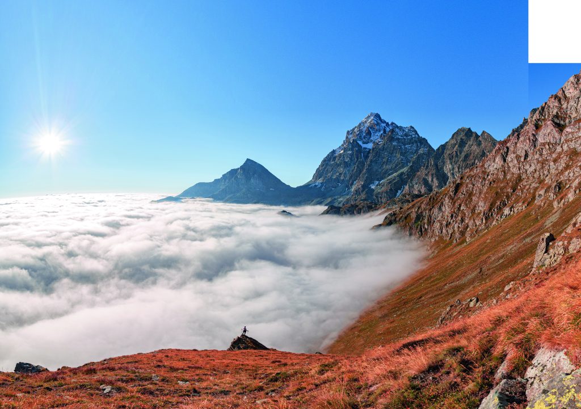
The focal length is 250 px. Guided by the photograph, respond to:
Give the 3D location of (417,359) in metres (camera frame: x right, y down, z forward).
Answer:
(4.91, 6.02, 9.80)

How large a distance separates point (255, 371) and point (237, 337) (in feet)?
153

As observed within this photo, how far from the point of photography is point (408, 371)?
9586 millimetres

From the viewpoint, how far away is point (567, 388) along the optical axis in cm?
517

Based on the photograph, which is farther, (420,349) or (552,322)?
(420,349)

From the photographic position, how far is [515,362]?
7.30 metres

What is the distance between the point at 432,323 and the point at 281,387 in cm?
7721

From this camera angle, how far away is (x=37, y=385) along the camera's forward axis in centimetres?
2269

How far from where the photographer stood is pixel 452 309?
213ft

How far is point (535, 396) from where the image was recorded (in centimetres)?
579

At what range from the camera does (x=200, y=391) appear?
21906mm

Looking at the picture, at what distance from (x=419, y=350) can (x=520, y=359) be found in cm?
452

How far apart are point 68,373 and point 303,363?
2587 centimetres

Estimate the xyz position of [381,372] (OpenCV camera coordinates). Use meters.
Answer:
(3.90, 7.19, 10.84)

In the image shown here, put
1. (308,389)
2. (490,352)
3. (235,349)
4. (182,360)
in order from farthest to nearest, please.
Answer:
1. (235,349)
2. (182,360)
3. (308,389)
4. (490,352)

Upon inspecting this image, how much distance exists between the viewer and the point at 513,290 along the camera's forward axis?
43844mm

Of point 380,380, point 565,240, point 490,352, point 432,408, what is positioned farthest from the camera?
point 565,240

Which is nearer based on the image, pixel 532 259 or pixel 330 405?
pixel 330 405

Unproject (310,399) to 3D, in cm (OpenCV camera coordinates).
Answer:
(85, 821, 1068)

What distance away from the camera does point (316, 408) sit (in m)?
9.17

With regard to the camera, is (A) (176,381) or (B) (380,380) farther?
(A) (176,381)

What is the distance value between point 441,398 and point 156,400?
2001 cm

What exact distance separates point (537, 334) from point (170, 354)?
174 ft
